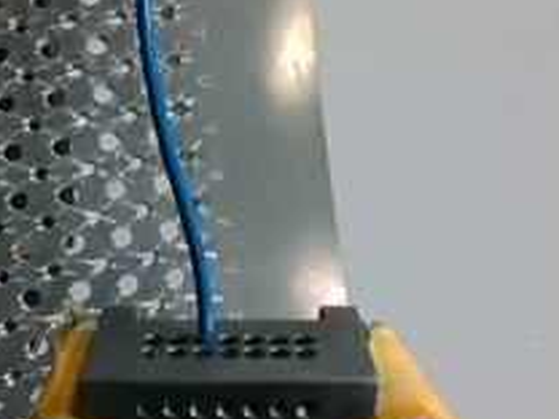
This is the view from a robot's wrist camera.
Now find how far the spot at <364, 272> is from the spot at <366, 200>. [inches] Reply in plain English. Measured point to point, the spot at <366, 200> and the spot at <364, 272> are 1.3 inches apart.
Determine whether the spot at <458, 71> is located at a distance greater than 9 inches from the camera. Yes.
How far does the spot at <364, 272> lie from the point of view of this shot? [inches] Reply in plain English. From where the picture was taken, the spot at <364, 272> is about 14.2 inches away.
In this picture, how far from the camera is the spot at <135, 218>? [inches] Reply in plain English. From the lens, the spot at <135, 218> is about 13.0 inches away.
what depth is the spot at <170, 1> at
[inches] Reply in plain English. In this image, the depth of the spot at <170, 1> is roughly 13.3 inches.
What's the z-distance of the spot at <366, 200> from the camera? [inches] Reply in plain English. The depth at the spot at <366, 200> is 14.3 inches.
